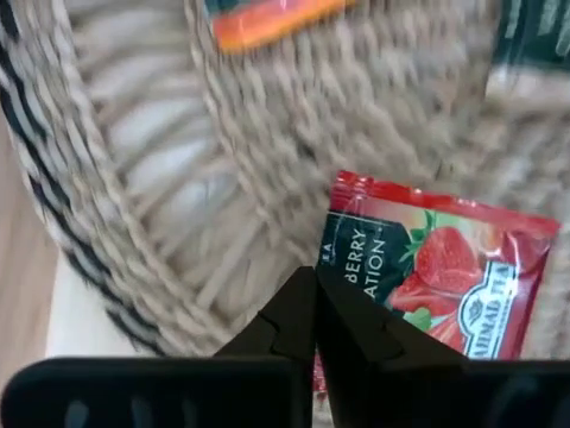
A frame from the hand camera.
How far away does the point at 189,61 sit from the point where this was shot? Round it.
about 0.12m
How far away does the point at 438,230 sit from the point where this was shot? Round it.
about 0.12m
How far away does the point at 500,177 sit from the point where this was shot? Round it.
about 0.12m
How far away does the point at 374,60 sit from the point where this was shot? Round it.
about 0.12m
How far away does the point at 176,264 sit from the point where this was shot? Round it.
about 0.13m
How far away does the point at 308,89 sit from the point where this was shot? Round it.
about 0.12m
